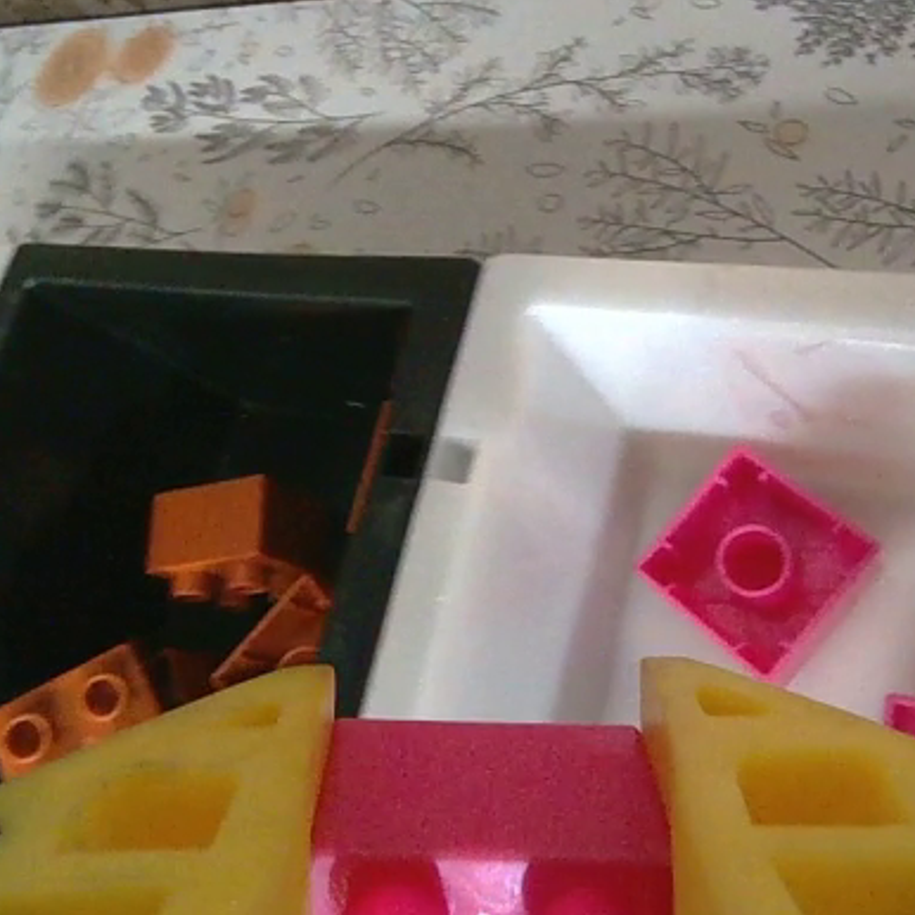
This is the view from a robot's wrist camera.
To slide the pink lego at (754, 560) until it touches the pink brick at (449, 823), which way, right or left, must the pink lego at (754, 560) be pushed as seen in the image?
Answer:
left
If a line-scan sensor read this frame column by column starting from the right edge, which would it capture first, the pink lego at (754, 560) or the pink brick at (449, 823)?
Answer:
the pink lego
If a portrait-mode effect kept the foreground crisp and blurred the background, which of the pink lego at (754, 560) or the pink brick at (449, 823) would end up sharper?
Answer:
the pink brick
With focus locked on the pink lego at (754, 560), does the pink brick at (449, 823) sit in front of the focus or behind the focus?
Answer:
in front of the focus
